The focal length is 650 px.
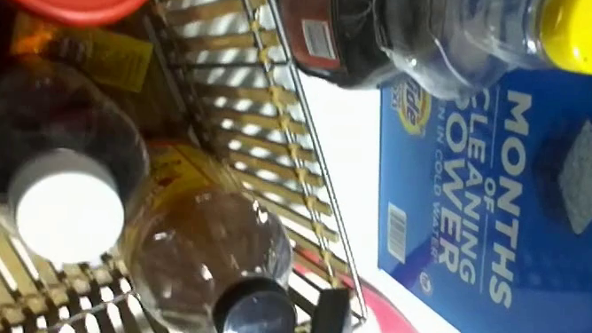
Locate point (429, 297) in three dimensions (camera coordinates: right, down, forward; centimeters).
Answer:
(9.0, 8.9, 43.0)

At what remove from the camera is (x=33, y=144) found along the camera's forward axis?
0.801ft

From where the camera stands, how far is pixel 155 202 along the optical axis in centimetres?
30.1

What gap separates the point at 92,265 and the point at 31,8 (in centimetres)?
19.8

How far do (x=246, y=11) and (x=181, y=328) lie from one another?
15.4cm

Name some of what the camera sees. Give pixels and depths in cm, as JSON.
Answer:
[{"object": "yellow lid", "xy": [591, 22], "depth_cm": 21.9}, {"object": "white-capped bottle", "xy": [70, 206], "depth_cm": 21.4}, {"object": "black-capped bottle", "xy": [205, 263], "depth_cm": 27.5}, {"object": "brown slatted basket", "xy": [280, 111], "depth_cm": 35.0}]

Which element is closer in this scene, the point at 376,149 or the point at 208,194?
the point at 208,194

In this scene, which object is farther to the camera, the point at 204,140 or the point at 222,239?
the point at 204,140

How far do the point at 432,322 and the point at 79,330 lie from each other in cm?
27.7

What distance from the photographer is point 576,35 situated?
221 mm

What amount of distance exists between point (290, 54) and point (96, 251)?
152 mm

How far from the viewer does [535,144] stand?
12.22 inches

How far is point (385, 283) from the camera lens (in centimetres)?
50.8

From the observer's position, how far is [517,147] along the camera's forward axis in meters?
0.324

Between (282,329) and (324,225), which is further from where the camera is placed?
(324,225)

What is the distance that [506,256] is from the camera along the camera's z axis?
34.3 cm

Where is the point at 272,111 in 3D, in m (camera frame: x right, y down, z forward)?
(-0.012, -0.030, 0.368)

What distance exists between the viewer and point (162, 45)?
0.399 m
